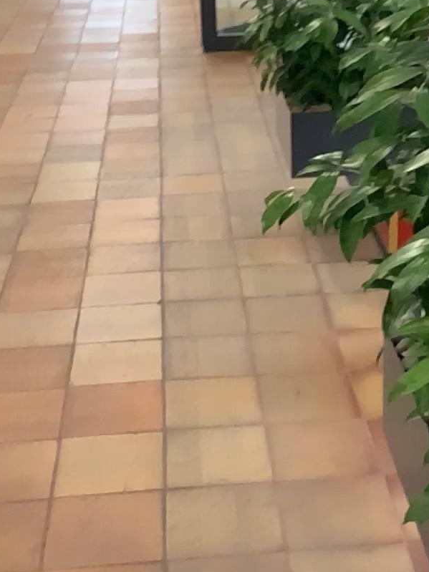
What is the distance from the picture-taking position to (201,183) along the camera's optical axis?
4456 mm

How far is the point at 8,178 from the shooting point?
4646 mm

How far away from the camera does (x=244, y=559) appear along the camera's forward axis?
2412 millimetres

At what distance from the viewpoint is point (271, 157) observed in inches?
170

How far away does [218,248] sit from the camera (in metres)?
3.89

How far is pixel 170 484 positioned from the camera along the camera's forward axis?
8.75 feet

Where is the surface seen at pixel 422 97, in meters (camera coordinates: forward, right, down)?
(1.64, 0.30, -0.27)

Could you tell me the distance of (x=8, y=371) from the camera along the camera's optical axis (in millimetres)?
3175

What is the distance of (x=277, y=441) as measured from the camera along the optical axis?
2811 mm

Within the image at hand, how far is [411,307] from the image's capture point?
4.94 ft

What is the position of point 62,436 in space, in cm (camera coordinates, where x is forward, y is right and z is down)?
(287, -37, 36)
